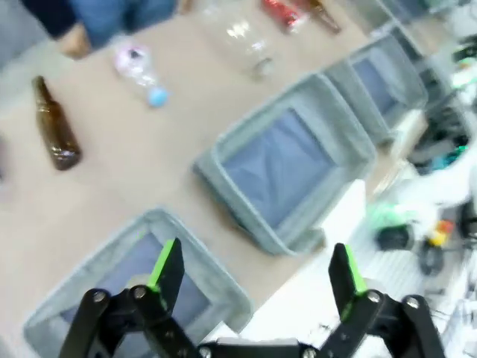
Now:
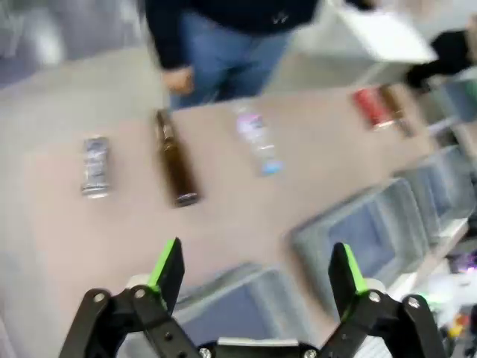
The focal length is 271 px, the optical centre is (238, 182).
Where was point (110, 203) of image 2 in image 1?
[7, 190]
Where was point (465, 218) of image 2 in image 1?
[418, 110]
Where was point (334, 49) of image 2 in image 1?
out of view
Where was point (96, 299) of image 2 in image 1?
on the gripper
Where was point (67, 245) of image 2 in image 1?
out of view
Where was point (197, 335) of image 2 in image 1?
hidden
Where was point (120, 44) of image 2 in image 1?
[31, 44]
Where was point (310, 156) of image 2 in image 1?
[205, 76]
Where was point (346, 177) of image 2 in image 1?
[256, 89]
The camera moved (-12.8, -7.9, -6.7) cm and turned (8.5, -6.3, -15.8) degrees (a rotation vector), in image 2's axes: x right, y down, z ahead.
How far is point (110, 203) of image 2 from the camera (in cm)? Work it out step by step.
Match in image 1: (7, 190)
Lens distortion: too large to triangulate
Depth ≈ 46.9 cm
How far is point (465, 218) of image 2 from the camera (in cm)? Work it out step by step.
Match in image 1: (418, 110)
Lens distortion: too large to triangulate
Depth ≈ 60.3 cm
